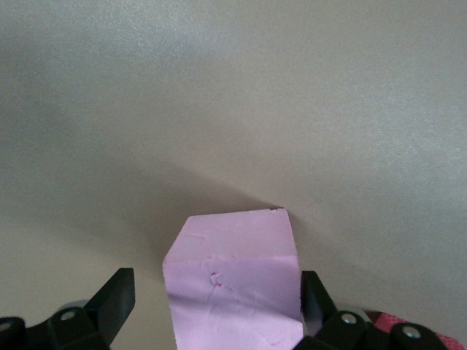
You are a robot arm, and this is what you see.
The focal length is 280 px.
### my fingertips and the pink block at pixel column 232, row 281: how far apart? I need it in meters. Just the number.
0.04

